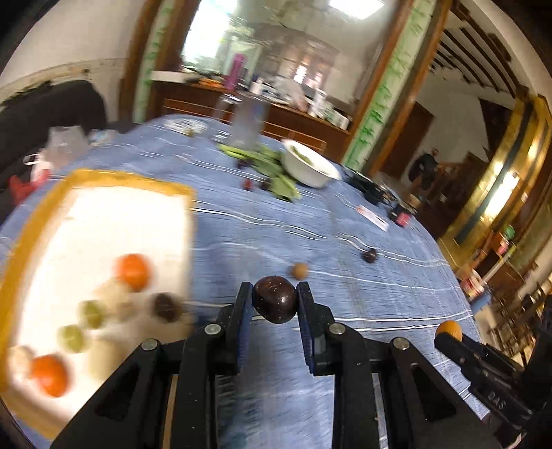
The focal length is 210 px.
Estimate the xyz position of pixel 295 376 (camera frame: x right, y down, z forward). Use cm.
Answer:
(1.7, 11.8, 14.5)

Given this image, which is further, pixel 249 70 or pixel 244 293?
pixel 249 70

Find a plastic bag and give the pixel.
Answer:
(66, 145)

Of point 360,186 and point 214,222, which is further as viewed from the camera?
point 360,186

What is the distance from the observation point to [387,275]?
324 millimetres

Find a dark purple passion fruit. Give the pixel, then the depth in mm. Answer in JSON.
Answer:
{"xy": [275, 303], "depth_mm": 105}

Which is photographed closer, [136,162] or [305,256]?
[305,256]

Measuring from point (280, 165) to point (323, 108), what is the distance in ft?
2.803

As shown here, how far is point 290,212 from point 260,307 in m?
0.259

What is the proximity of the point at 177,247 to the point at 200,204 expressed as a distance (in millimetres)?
90

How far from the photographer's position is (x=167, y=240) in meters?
0.225

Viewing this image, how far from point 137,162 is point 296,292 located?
14.28 inches

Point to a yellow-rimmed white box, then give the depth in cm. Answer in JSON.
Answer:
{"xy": [104, 214], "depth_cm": 20.7}

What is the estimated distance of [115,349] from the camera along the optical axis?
0.375 ft

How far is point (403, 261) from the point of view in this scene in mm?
375

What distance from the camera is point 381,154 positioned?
44.90 inches

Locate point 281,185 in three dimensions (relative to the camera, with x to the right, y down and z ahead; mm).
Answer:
(12, -94, 416)

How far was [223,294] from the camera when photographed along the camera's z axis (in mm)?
200

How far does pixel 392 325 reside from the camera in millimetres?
240

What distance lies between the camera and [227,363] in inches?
2.44
